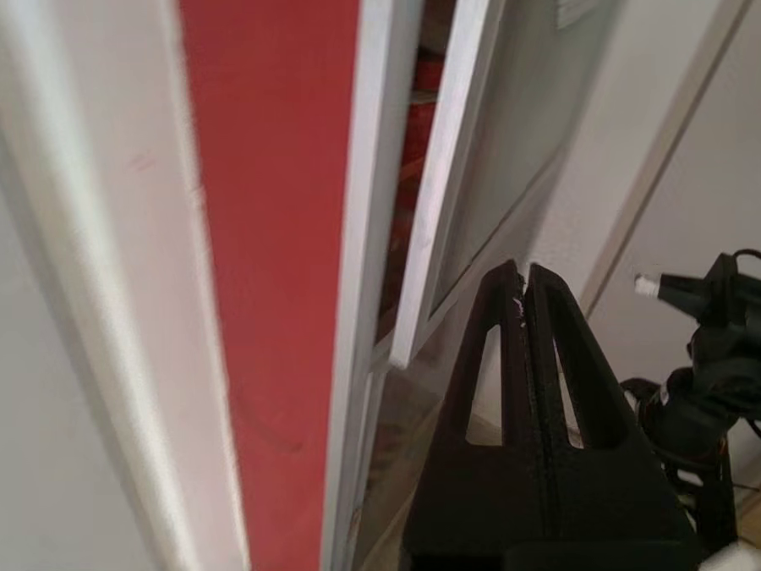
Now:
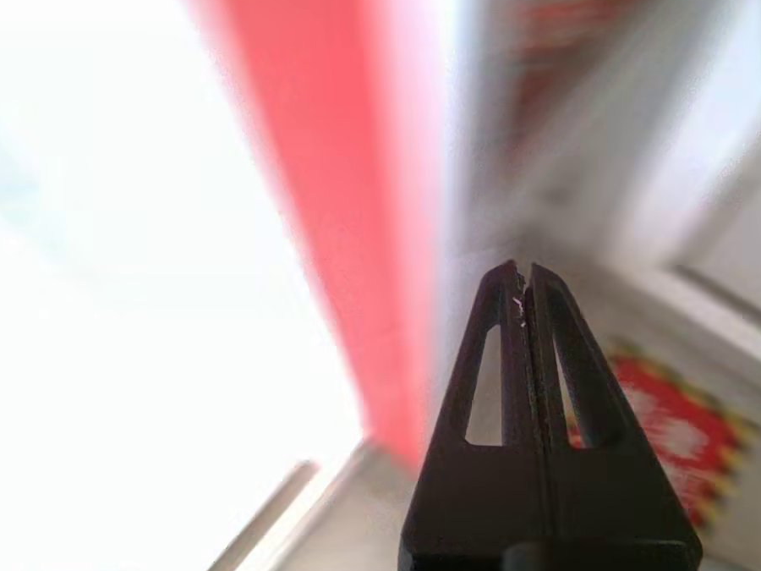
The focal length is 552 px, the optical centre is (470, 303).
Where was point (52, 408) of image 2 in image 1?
[45, 498]
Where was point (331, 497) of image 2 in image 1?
out of view
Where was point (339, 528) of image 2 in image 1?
out of view
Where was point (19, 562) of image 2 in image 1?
out of view
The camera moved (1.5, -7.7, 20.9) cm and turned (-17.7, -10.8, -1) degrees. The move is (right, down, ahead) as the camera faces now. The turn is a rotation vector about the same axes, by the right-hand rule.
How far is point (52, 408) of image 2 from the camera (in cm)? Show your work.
In image 1: (45, 498)
Lens distortion: small
With the camera's turn undone = (45, 498) rotated by (17.7, 10.8, 1) degrees = (206, 303)
Parallax in x = 206 - 52 = 154 px
Pixels from centre = 206 - 470 = -264 px
Depth = (focal length * move right - pixels from centre * move ahead) / parallax = (552 * 1.5 - (-264) * 20.9) / 154 = (828 - (-5517.6)) / 154 = 6345.6 / 154 = 41.2 cm
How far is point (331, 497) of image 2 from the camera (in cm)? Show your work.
In image 1: out of view, so can't triangulate
Depth by eye ~ 105.5 cm
